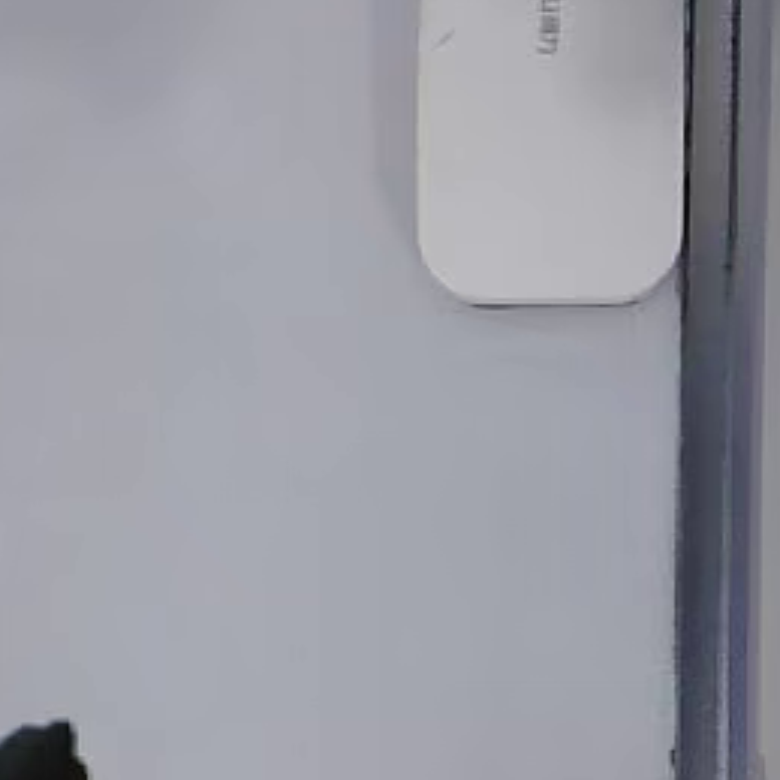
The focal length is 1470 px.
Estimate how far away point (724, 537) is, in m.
0.358
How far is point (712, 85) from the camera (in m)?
0.366
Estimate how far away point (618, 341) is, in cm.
36.5
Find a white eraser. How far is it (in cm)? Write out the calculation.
Position in the image: (552, 91)
Opposite edges: (420, 69), (685, 69)
Apparent size = 685 - 420 = 265 px
Physical size ≈ 6.3 cm
Depth = focal length * physical size / apparent size = 1470 * 6.3 / 265 = 34.9 cm
